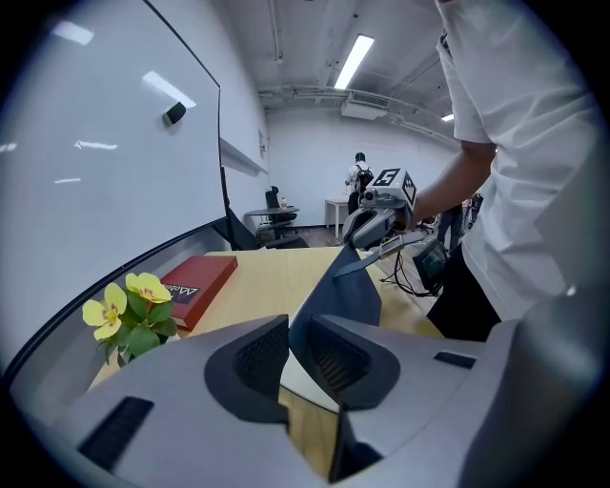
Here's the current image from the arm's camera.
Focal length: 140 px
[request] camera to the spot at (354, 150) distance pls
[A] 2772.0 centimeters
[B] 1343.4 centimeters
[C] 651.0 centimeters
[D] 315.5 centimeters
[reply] D
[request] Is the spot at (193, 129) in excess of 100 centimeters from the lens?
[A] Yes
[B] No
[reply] B
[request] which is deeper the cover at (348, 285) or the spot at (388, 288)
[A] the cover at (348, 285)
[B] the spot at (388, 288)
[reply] B
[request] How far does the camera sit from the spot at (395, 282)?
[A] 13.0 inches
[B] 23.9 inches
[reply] A
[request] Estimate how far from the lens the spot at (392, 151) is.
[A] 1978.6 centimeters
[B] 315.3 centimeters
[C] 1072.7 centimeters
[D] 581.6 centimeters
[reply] B
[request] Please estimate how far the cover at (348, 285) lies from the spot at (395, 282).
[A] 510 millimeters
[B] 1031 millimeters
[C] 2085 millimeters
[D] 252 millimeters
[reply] D
